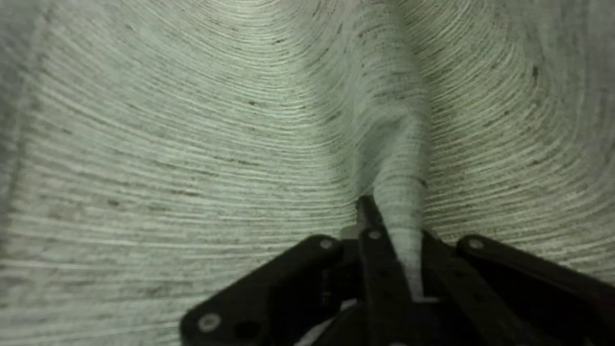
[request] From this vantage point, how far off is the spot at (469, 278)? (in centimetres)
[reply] I'd say 9.6 cm.
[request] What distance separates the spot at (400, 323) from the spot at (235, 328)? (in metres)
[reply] approx 0.039 m
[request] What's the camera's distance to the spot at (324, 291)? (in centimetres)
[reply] Roughly 12.3 cm from the viewpoint.
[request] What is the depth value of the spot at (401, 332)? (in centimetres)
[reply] Looks like 7.4 cm.
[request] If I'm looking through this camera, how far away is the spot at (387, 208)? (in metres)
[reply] 0.146 m.
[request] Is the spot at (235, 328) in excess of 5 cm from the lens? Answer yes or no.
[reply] yes
